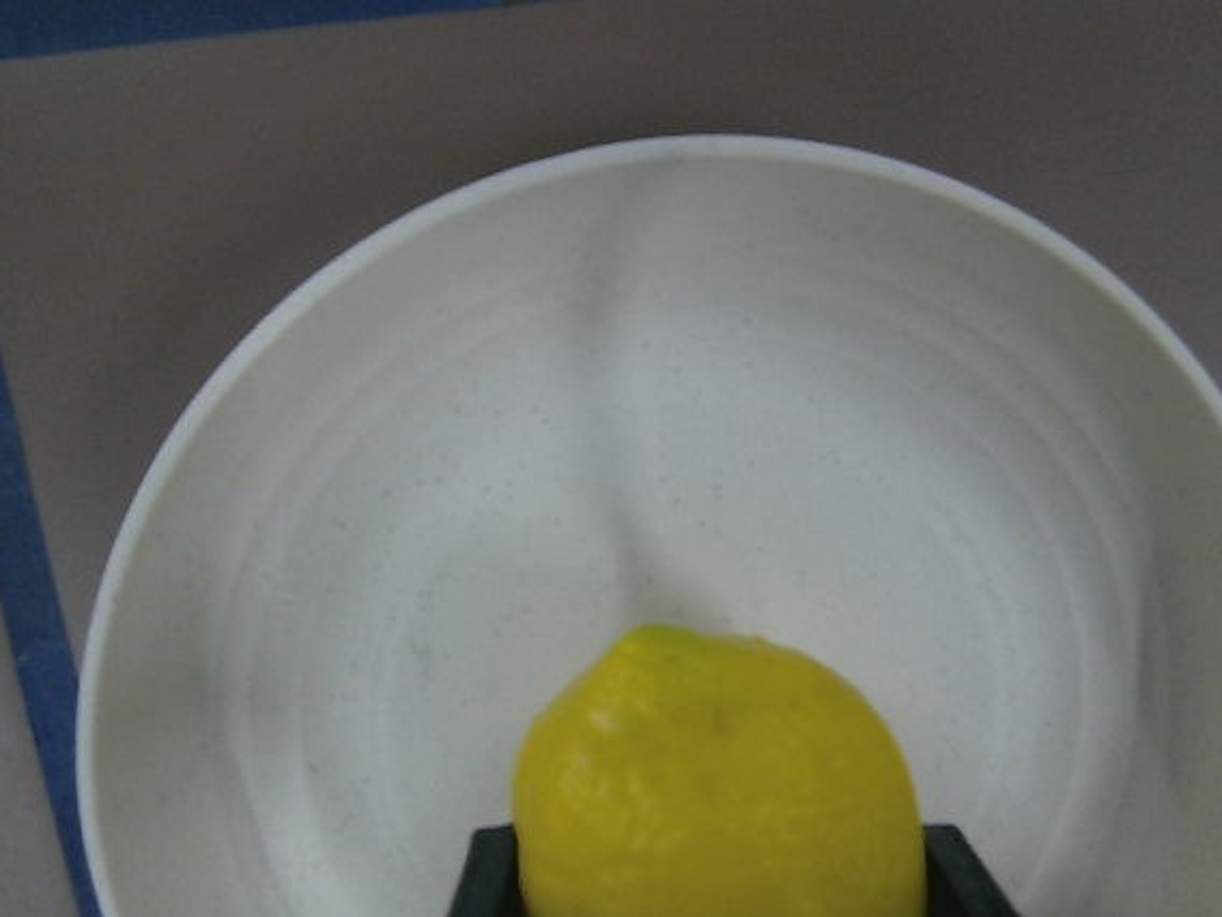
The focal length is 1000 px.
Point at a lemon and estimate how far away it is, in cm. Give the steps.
Pixel: (719, 838)
Edges: (517, 829), (919, 829)
Span in the image = 919 − 517 = 402 px
True span ≈ 5.6 cm
Distance = focal length × true span ÷ span in the image = 1000 × 5.6 ÷ 402 = 13.9 cm
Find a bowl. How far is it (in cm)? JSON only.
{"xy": [792, 392], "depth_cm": 17.2}
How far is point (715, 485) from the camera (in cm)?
17.4
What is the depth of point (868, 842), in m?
0.132
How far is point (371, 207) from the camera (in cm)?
16.6
